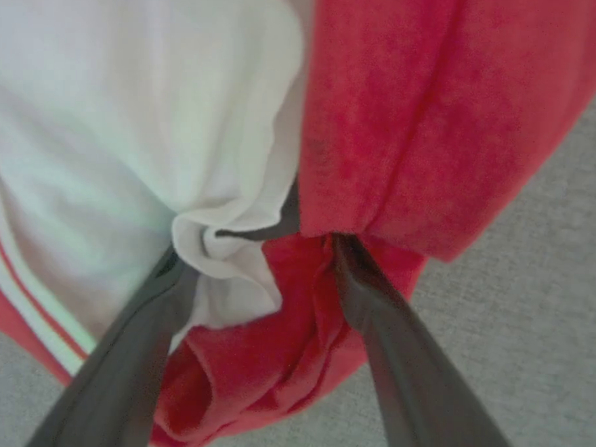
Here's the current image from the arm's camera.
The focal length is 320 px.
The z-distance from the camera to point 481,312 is 10 cm.
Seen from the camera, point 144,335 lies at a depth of 6 cm.
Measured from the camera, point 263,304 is 10 cm away.
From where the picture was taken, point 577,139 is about 8 cm away.
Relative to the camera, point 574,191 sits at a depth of 9 cm.
